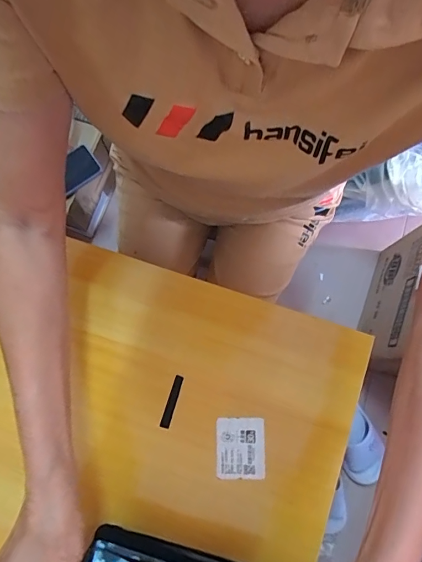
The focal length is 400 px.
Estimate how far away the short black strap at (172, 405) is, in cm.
41.5
